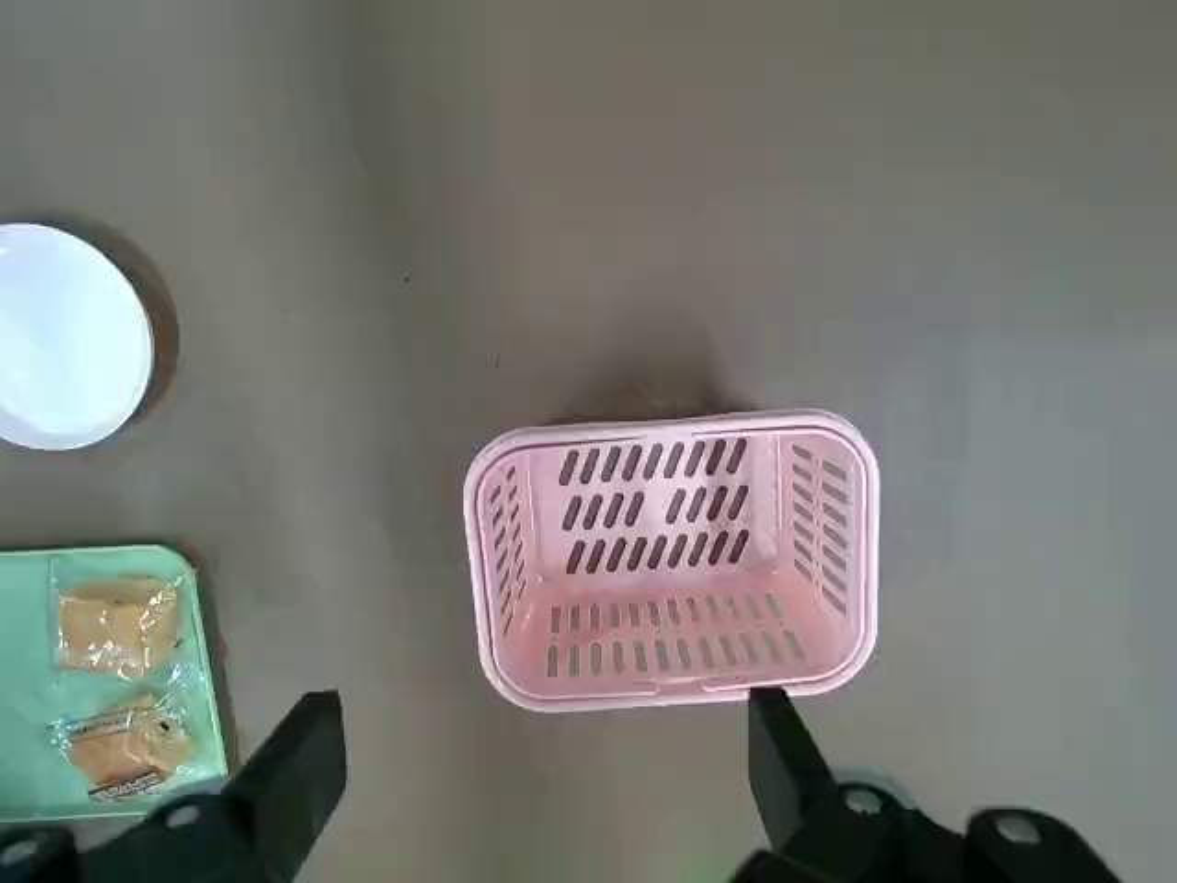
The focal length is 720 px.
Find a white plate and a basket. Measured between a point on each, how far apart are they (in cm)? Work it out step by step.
White plate: at (76, 330), depth ≈ 58.6 cm
Basket: at (681, 561), depth ≈ 62.7 cm
Offset in the image plane ≈ 54.4 cm
Depth offset = 62.7 − 58.6 = 4.1 cm
Straight-line distance = √(offset in the image plane² + depth offset²) = √(54.4² + 4.1²) = 54.6 cm
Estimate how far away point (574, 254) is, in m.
0.577
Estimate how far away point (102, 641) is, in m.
0.602
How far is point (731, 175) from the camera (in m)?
0.564
